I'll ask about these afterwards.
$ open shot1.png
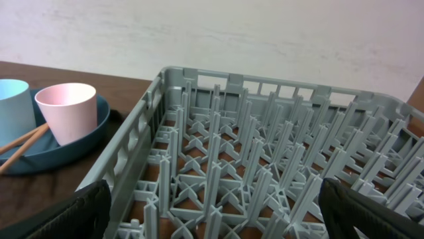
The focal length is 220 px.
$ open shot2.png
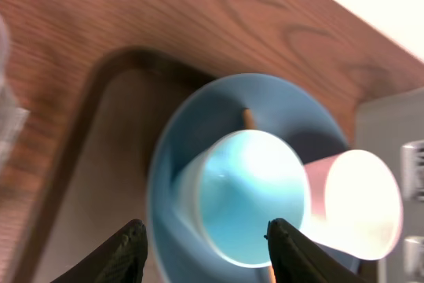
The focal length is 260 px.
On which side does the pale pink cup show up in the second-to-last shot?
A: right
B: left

B

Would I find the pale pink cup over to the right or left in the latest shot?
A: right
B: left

A

